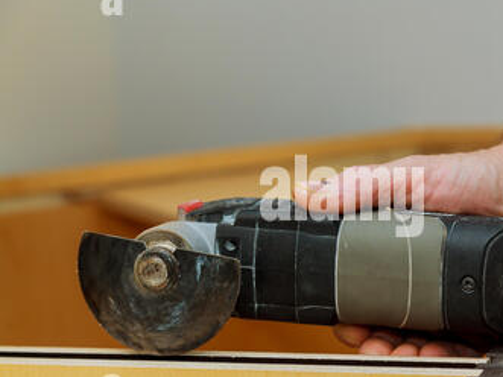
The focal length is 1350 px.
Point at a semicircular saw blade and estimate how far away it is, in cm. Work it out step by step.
Location: (157, 307)
Edge pixels: (79, 277), (231, 312)
Span in pixels = sqrt((231 - 79)^2 + (312 - 277)^2) = 156 px
Actual span ≈ 8.1 cm
Distance from the camera = focal length * actual span / span in pixels = 1350 * 8.1 / 156 = 70.1 cm
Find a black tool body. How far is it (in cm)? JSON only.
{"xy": [465, 272], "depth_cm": 72.8}
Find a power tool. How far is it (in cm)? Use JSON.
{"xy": [319, 271], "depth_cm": 73.5}
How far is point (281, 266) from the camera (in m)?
0.737
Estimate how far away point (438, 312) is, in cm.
73.8
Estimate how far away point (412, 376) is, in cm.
67.0
